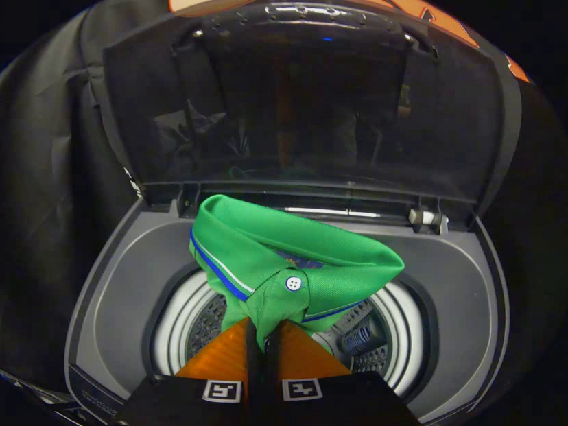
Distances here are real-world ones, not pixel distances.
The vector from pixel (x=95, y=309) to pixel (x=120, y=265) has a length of 5.2 cm.
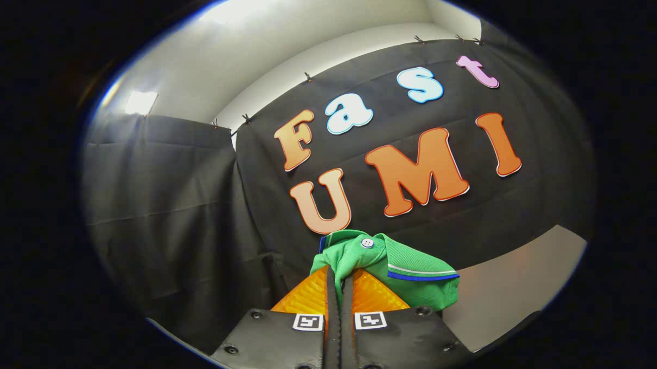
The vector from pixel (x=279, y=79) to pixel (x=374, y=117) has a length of 124.7 cm.
